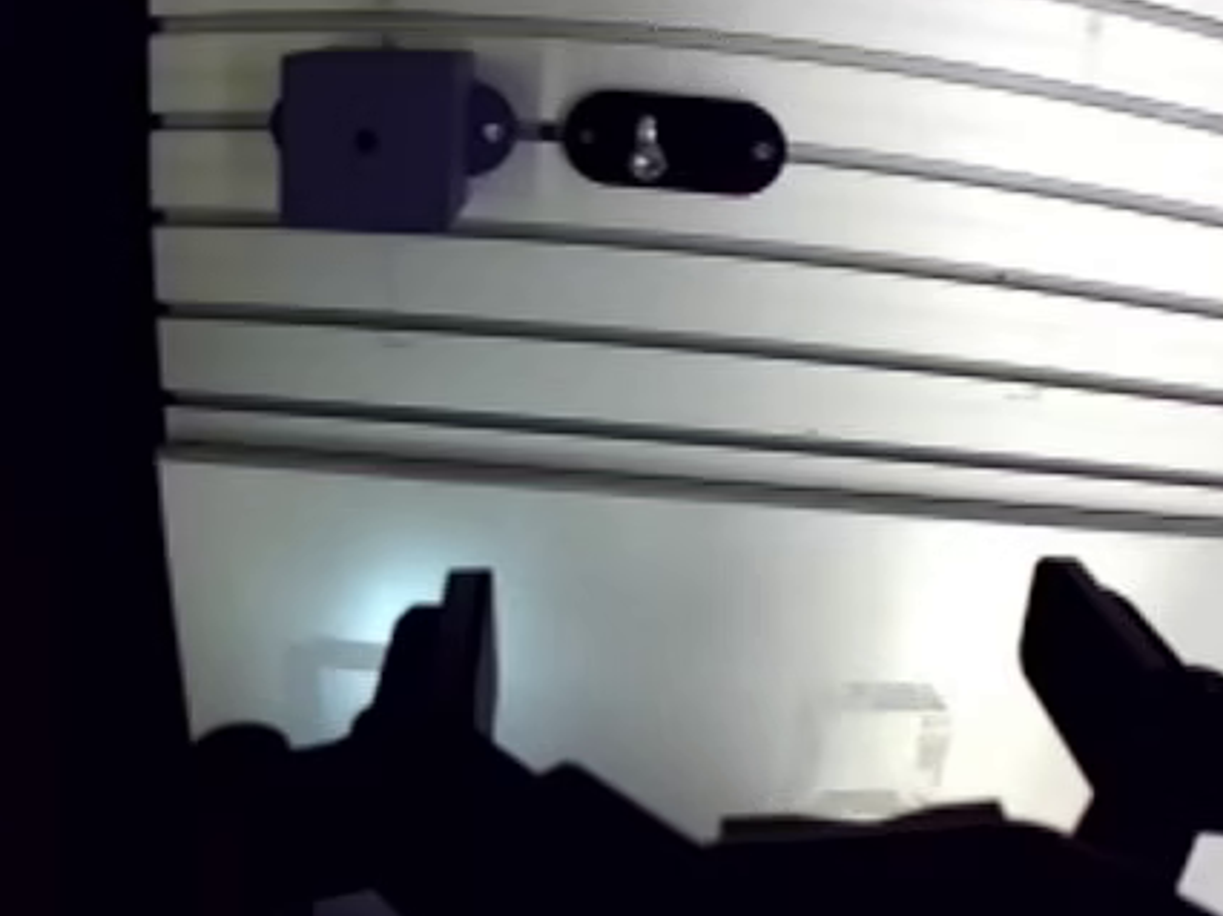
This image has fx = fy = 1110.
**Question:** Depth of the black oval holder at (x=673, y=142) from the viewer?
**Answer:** About 49.6 cm.

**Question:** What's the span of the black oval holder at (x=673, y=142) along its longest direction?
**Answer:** About 11.1 cm.

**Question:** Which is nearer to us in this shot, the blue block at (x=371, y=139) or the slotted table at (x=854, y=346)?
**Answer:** The blue block.

